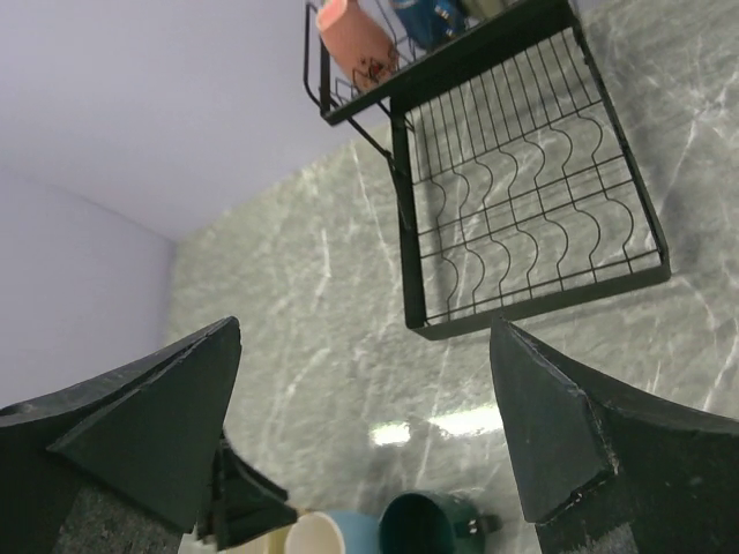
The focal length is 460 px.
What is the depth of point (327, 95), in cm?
50.8
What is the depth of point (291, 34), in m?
0.66
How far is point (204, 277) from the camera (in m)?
0.97
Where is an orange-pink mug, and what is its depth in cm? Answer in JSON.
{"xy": [358, 43], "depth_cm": 49.7}
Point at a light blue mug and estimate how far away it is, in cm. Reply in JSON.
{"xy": [337, 531], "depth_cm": 47.0}
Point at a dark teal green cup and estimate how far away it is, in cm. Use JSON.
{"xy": [422, 522], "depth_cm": 49.5}
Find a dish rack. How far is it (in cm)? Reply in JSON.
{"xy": [527, 216], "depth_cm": 58.8}
